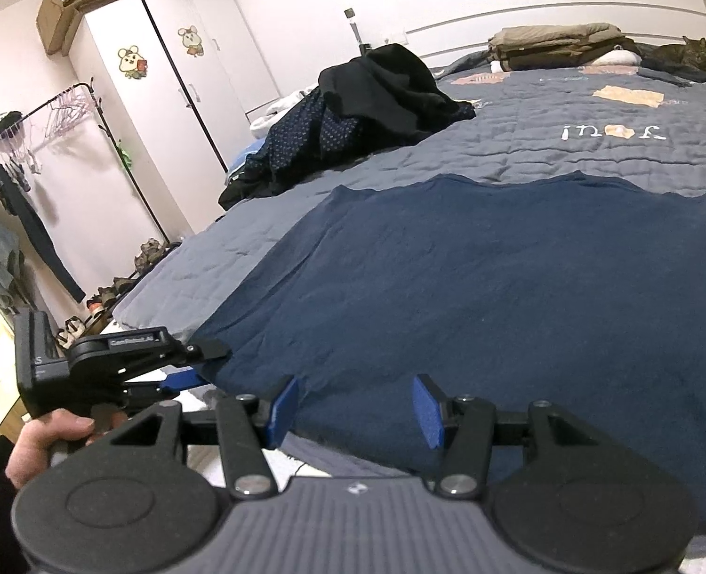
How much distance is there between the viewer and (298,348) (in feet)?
0.932

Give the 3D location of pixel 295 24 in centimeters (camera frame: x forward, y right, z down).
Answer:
(191.4, -40.2, -182.4)

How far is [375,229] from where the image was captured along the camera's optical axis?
375 millimetres

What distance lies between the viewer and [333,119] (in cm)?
67.3

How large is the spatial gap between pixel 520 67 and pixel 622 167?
1180mm

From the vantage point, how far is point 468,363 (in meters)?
0.211

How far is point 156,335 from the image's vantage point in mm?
235

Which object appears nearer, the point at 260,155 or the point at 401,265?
the point at 401,265

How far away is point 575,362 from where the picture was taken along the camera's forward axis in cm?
17.1

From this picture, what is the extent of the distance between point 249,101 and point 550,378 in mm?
2576

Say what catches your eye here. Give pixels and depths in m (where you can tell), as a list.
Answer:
- navy garment (478, 289): 0.253 m
- cat (685, 56)
- clothes rack (64, 120)
- white wardrobe (172, 77): 1.664 m
- grey-blue quilt (525, 139): 0.509 m

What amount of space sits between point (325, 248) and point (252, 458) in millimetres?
324

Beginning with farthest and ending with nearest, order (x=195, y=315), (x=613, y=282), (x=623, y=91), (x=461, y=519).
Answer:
(x=623, y=91) → (x=195, y=315) → (x=613, y=282) → (x=461, y=519)

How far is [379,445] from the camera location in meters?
0.202

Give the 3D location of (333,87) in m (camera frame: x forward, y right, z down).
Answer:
(0.672, -0.042, -0.431)

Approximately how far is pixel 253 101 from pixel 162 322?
2.262 m

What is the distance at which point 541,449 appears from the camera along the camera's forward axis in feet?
0.196

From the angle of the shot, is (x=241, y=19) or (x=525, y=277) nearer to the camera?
(x=525, y=277)
